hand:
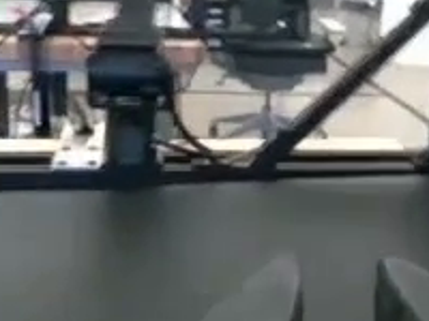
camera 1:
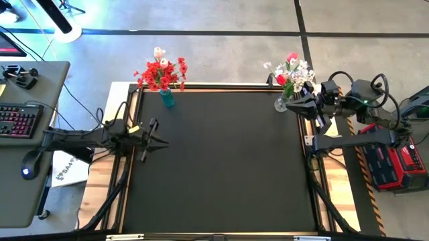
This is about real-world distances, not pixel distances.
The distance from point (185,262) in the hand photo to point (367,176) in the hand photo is 29 cm.
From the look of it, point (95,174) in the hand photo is 74 cm from the camera.
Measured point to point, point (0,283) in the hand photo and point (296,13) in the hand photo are 178 cm apart.
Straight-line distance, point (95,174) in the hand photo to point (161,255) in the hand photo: 18 cm.
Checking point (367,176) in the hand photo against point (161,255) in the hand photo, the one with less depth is point (161,255) in the hand photo.
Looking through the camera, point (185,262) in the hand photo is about 58 cm away.
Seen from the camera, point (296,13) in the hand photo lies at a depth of 218 cm.
